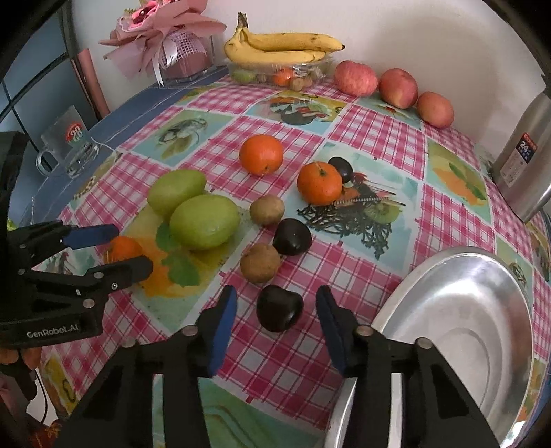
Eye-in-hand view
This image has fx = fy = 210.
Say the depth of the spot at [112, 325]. 12.6 cm.
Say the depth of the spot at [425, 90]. 25.4 cm.
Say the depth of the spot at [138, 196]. 19.5 cm.
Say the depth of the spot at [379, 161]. 20.2 cm.
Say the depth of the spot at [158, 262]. 15.6 cm.
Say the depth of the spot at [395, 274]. 14.2 cm.
